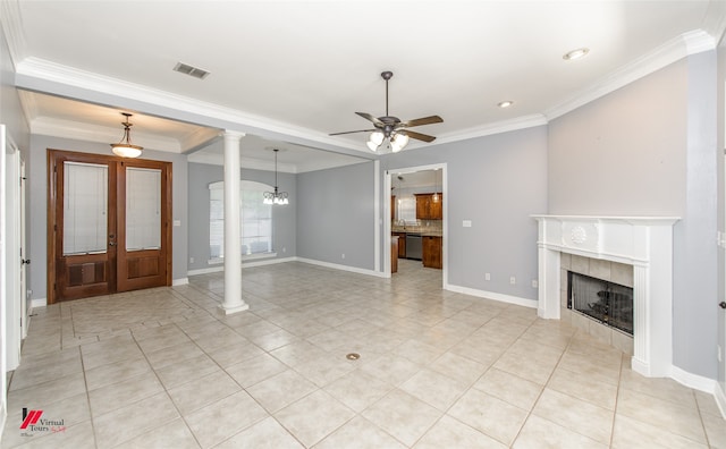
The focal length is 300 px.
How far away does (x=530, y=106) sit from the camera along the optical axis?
407cm

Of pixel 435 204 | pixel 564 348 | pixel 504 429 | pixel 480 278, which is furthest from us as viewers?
pixel 435 204

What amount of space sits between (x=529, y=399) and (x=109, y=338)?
14.7 ft

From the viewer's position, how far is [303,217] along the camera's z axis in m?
8.98

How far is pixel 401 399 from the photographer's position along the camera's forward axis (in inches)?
92.7

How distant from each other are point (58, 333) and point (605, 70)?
22.7 ft

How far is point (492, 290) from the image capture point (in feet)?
16.5

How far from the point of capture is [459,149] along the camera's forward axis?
5379 mm

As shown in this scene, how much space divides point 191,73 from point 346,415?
3592mm

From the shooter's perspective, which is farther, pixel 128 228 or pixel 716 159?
pixel 128 228

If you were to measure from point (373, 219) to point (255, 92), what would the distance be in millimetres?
3983

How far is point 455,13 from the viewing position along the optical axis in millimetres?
2217

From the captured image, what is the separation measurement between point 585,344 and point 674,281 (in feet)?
3.61

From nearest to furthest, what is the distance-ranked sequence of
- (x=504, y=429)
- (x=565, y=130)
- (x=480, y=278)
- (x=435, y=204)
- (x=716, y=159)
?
(x=504, y=429) → (x=716, y=159) → (x=565, y=130) → (x=480, y=278) → (x=435, y=204)

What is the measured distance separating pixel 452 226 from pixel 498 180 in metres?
1.13

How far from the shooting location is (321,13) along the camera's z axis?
7.29ft

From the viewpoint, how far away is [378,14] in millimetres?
2227

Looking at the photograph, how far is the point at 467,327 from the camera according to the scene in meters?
3.84

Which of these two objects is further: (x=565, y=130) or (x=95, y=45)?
(x=565, y=130)

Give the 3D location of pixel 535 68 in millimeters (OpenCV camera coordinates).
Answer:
(1770, -1596, 3049)

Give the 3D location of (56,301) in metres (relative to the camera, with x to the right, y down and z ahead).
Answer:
(-5.05, 1.26, 4.91)

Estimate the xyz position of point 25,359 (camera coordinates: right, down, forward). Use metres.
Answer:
(-3.39, 1.36, 2.99)

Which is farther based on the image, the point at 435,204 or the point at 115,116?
the point at 435,204
